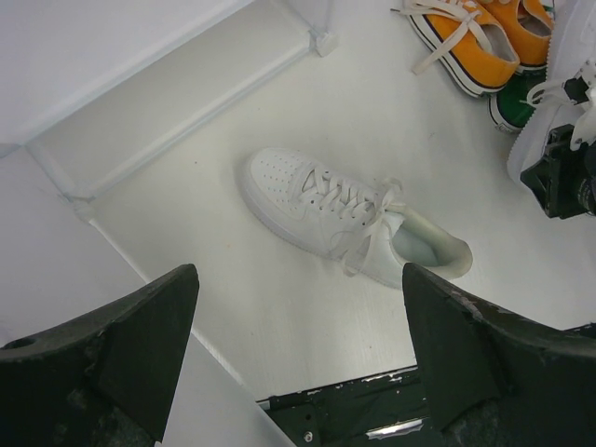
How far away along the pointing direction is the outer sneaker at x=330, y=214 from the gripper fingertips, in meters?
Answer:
0.190 m ahead.
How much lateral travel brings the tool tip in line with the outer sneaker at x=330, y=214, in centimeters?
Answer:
3.4 cm right, more or less.
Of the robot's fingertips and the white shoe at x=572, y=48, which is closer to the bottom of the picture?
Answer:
The robot's fingertips are nearer the bottom of the picture than the white shoe at x=572, y=48.
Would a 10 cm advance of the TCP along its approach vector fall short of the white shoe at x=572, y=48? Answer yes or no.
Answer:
yes
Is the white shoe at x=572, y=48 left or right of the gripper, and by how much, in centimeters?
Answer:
For the white shoe at x=572, y=48: 24.9 cm right.
